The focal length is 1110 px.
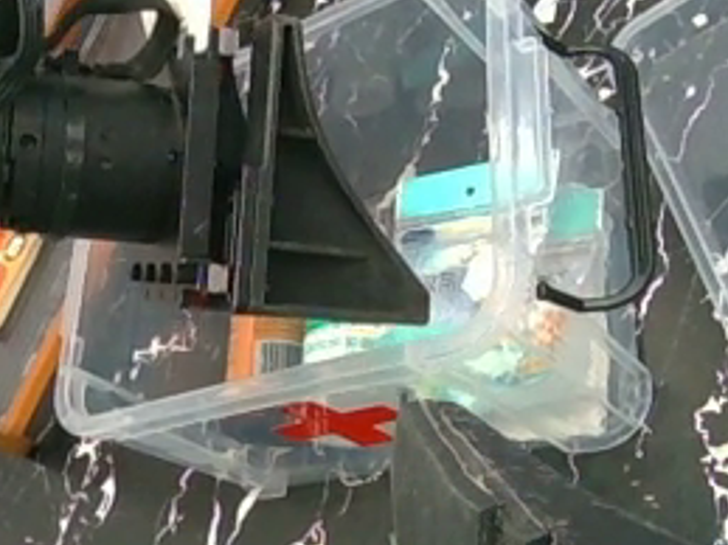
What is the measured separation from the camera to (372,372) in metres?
0.37

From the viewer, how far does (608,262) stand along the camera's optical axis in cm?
46.6

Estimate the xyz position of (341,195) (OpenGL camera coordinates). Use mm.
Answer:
(-8, 26, -382)

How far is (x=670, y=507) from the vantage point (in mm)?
419

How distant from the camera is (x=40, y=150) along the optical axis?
13.29 inches

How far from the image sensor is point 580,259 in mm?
455

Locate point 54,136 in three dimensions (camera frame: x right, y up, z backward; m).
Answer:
(-0.097, 0.043, -0.339)

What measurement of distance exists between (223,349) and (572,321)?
0.20 metres

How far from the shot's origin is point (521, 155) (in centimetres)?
36.8

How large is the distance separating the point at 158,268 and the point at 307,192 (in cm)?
6.0

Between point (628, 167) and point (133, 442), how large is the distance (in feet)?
0.73

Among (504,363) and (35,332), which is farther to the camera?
(35,332)

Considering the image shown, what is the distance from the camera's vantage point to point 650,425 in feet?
1.43

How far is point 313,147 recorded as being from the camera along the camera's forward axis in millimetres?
375

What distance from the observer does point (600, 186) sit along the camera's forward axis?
46.7 cm

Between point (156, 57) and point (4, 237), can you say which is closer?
point (156, 57)

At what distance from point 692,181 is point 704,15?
0.259 feet

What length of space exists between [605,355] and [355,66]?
16.3 centimetres

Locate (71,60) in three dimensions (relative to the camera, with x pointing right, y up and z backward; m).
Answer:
(-0.097, 0.071, -0.361)

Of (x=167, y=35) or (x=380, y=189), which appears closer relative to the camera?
(x=167, y=35)

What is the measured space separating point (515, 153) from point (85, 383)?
21.0 cm

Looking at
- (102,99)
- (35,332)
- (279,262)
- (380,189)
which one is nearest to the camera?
(102,99)

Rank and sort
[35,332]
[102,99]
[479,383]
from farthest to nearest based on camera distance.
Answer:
[35,332] > [479,383] > [102,99]
